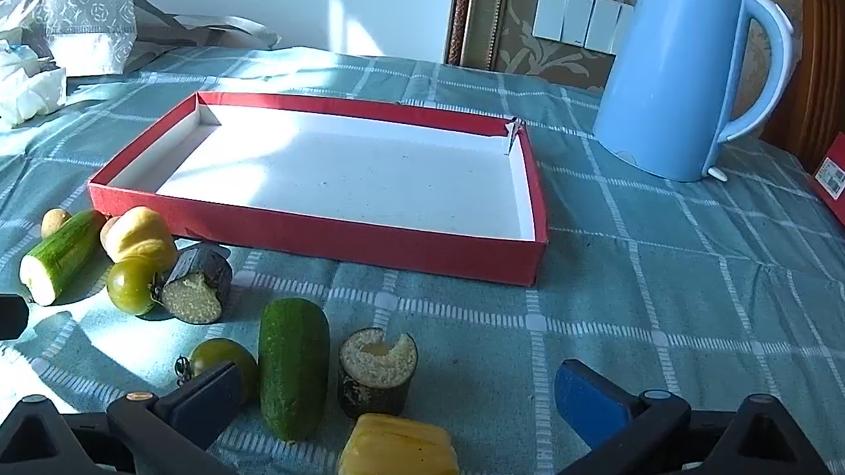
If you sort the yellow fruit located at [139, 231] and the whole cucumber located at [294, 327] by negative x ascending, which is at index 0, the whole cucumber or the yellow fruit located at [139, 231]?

The whole cucumber

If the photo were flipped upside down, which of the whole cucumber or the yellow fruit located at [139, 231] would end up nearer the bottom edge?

The yellow fruit

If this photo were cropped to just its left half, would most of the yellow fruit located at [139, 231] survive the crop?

Yes

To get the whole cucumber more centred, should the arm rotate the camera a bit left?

Yes

